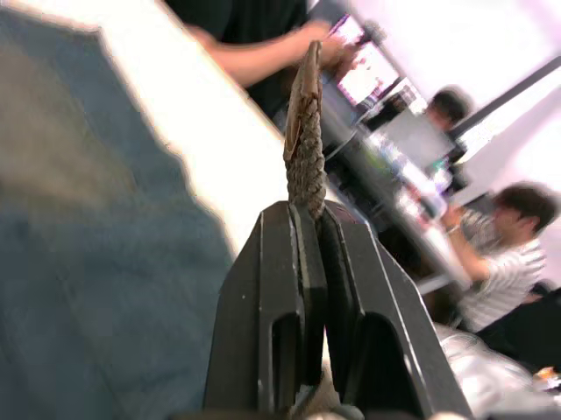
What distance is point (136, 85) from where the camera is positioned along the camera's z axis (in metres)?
0.426

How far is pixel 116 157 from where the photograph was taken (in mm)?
330

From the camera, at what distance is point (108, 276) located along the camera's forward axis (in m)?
0.242

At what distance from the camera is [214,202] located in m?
0.402

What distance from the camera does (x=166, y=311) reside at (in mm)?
254

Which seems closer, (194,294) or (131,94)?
(194,294)

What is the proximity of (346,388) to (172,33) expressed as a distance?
0.666 metres

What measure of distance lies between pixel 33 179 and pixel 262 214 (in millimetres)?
252

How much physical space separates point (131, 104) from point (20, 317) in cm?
27.4

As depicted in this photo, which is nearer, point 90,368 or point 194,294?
point 90,368

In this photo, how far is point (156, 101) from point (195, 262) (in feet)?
0.783

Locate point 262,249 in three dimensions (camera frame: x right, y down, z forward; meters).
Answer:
(-0.004, 0.008, 0.068)

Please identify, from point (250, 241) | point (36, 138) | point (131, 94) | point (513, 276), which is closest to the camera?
point (250, 241)

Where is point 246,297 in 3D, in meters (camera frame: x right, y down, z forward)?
(-0.006, 0.016, 0.061)

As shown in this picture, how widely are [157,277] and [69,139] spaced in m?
0.152

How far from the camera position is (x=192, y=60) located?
0.593 metres

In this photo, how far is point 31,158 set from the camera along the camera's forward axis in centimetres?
26.6

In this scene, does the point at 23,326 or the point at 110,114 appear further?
the point at 110,114

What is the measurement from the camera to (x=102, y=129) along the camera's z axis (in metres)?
0.341

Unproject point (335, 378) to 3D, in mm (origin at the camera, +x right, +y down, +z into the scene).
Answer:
(11, 34, 68)

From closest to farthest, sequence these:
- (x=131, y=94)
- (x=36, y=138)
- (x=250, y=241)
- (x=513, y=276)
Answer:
(x=250, y=241)
(x=36, y=138)
(x=131, y=94)
(x=513, y=276)

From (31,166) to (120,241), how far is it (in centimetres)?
8.8

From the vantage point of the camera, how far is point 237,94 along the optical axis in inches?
25.72
